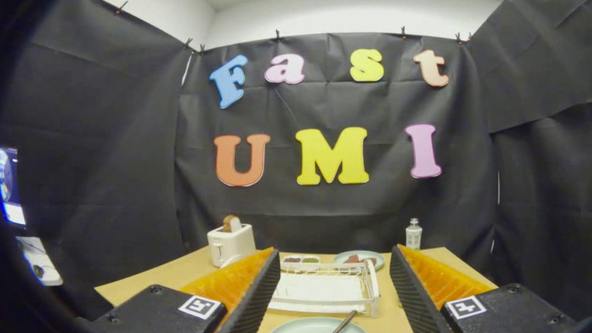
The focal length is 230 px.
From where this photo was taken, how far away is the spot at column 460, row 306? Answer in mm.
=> 53 millimeters.
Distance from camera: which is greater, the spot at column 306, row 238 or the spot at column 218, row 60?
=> It's the spot at column 218, row 60.
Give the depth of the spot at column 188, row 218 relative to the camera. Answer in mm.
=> Its depth is about 1153 millimeters.
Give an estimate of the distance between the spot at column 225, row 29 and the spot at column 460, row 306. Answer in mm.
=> Roughly 2210 millimeters.
